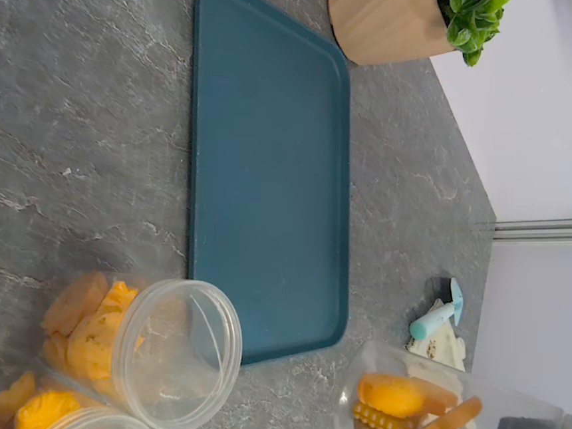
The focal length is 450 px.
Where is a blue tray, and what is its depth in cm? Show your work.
Pixel: (272, 81)
Edge pixels: (268, 358), (270, 5)
Apparent span = √((270 - 268)² + (358 - 5)²) = 353 px
Actual span ≈ 30.5 cm
Distance = focal length · actual span / apparent span = 450 · 30.5 / 353 = 38.9 cm
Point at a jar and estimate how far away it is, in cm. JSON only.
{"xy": [419, 416], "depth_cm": 22.7}
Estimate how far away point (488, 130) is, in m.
0.775
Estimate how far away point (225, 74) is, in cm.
37.8
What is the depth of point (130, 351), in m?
0.180
